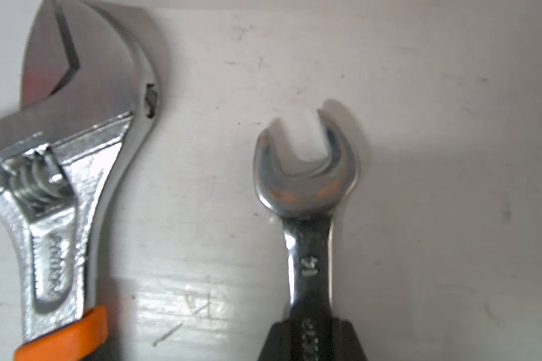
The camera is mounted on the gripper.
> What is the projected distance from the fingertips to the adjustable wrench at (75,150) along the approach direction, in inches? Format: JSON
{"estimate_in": 0.5}
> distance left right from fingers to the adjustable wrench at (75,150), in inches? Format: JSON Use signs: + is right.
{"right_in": -2.4}
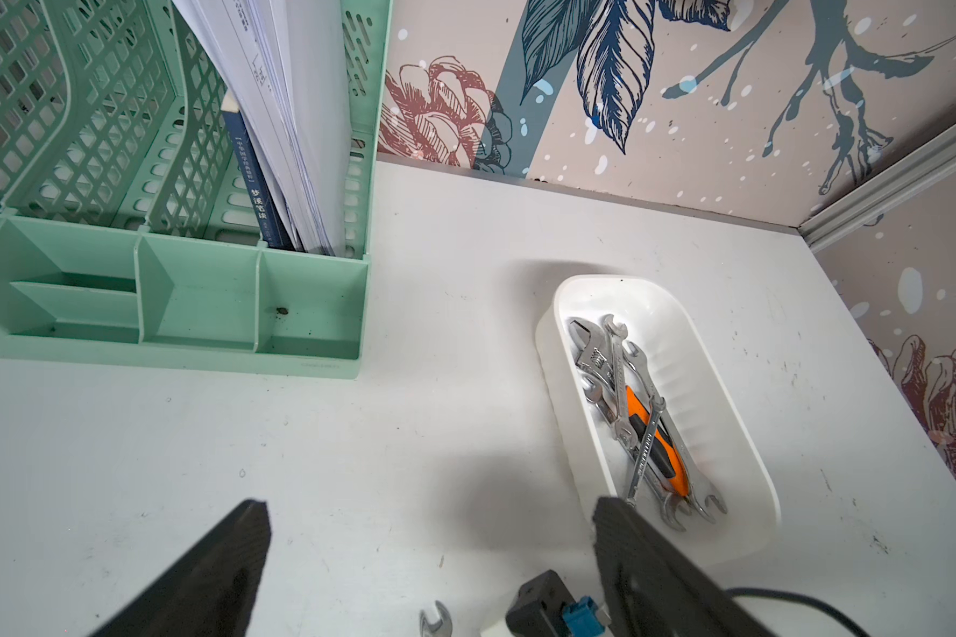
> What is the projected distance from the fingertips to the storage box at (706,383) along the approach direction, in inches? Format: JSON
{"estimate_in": 9.0}
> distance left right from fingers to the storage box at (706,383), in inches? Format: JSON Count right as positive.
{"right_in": 10.8}
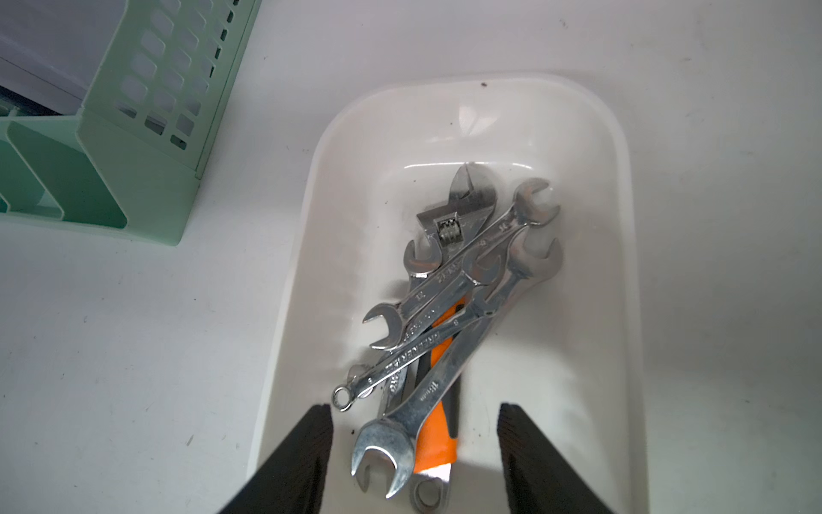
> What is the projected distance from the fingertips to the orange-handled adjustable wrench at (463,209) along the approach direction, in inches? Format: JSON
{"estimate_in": 5.1}
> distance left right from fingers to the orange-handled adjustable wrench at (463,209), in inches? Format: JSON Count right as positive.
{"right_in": 1.4}
